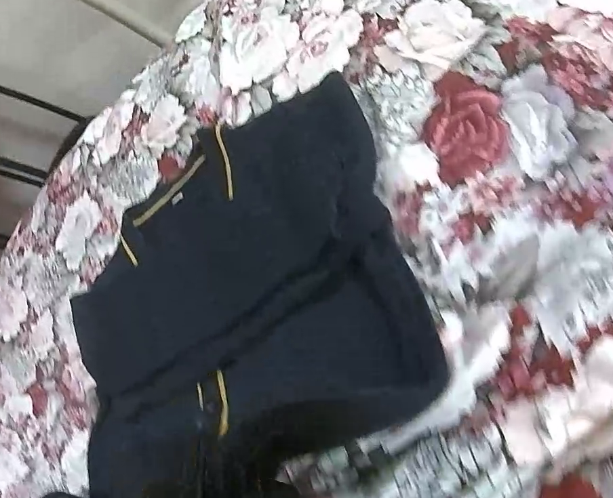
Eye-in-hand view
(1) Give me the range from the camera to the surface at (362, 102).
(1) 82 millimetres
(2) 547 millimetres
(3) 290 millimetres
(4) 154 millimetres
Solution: (3)
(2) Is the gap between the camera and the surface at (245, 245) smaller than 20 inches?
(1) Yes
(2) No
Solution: (1)
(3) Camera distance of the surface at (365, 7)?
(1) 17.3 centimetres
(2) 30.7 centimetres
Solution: (2)
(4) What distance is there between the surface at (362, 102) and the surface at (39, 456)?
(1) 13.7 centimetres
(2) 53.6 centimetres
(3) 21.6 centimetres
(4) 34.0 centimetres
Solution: (2)
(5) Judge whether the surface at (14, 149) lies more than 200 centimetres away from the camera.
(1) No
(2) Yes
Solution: (1)
